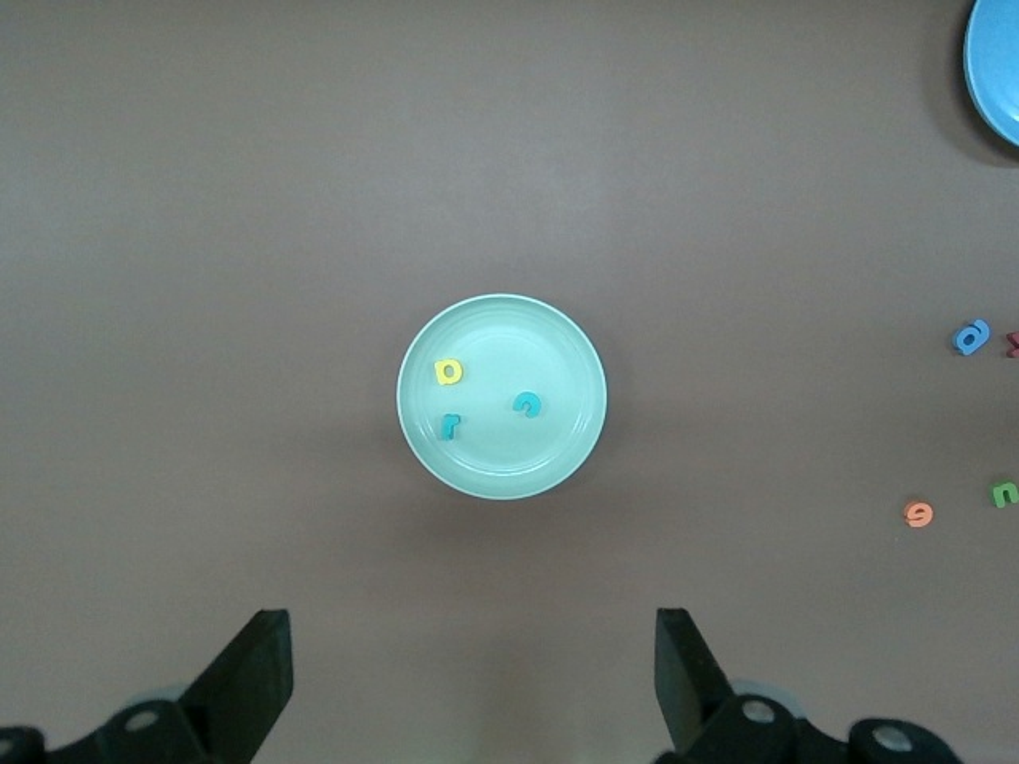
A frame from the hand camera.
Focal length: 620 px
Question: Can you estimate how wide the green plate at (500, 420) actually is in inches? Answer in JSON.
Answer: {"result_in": 7.7}

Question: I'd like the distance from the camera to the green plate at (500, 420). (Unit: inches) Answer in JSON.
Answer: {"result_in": 23.9}

